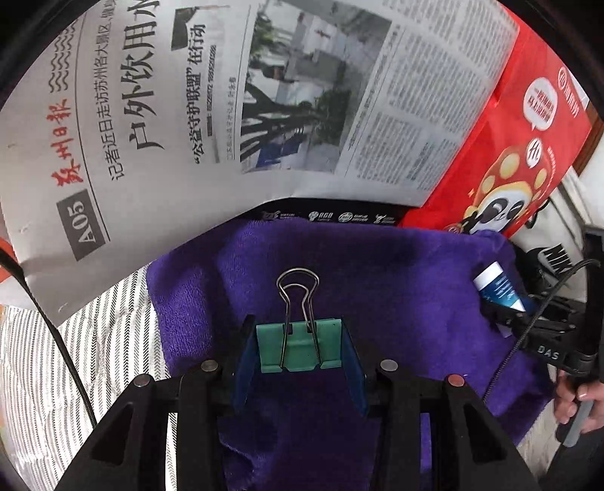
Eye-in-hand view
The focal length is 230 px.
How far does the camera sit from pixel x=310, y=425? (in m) From where the picture was taken, pixel x=310, y=425 is about 0.111 m away.
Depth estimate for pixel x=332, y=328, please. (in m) The camera sees pixel x=332, y=328 at a depth of 0.107 m.
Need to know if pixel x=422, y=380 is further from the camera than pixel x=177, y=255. No.
